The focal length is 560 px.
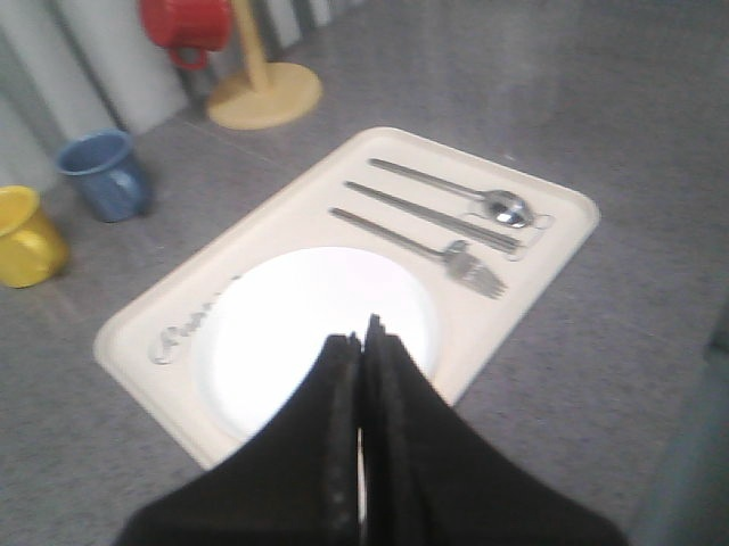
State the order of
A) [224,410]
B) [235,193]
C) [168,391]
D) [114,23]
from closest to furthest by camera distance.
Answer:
[224,410], [168,391], [235,193], [114,23]

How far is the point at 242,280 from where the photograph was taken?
1.511 feet

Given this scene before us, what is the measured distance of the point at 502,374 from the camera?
0.393 meters

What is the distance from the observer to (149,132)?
27.63 inches

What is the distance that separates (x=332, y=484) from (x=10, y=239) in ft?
1.702

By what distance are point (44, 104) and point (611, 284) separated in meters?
0.594

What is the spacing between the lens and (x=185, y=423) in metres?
0.391

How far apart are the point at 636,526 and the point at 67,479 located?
0.358m

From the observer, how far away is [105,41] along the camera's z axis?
633 mm

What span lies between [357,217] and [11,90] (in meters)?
0.383

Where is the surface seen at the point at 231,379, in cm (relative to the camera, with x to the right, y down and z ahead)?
(-9.7, 9.6, 40.8)

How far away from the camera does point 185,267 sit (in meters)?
0.497

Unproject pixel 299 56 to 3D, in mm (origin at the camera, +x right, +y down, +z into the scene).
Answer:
(-95, -275, 805)

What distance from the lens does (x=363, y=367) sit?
107mm

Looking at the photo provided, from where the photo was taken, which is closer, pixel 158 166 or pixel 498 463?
pixel 498 463

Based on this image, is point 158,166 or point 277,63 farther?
point 277,63

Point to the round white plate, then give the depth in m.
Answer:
(309,330), 0.436 m

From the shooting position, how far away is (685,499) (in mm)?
324
